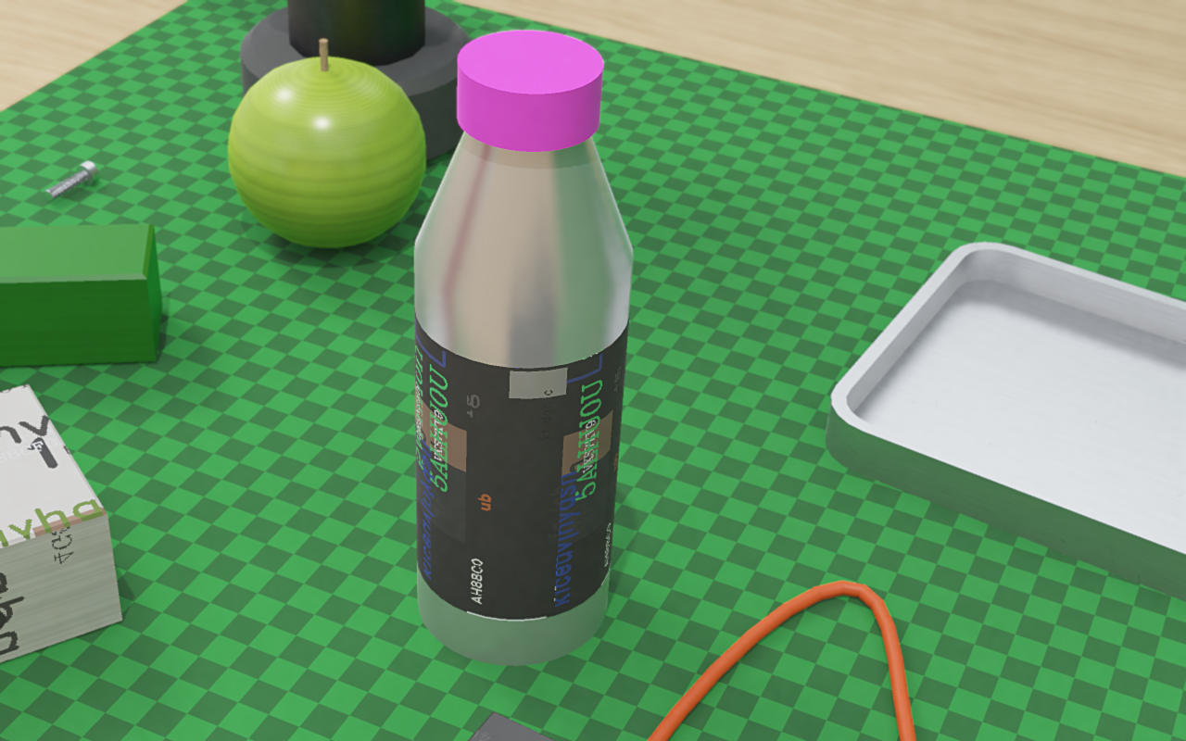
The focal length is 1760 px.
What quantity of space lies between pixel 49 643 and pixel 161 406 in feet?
0.326

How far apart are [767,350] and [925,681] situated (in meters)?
0.143

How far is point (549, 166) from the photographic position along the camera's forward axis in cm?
36.2

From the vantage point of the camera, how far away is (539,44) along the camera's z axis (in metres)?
0.369

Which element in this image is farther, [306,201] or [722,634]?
[306,201]

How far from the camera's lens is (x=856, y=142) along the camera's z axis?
0.663m

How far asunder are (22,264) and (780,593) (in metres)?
0.236

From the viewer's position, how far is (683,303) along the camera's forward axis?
565 millimetres

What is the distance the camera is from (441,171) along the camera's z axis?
0.628 metres

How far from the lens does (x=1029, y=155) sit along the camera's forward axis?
0.661 metres

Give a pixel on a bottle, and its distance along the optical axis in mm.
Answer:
(520, 358), 376 mm

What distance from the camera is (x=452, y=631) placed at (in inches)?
16.86

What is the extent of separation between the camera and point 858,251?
59.7 centimetres

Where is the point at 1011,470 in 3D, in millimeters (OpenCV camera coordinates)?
(119, 28, 498)

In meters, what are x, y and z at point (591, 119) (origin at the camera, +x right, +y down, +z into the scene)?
(0.000, -0.052, 0.362)

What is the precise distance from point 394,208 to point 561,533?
18.8cm

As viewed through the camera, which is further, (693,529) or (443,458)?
(693,529)

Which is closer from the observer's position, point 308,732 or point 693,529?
point 308,732
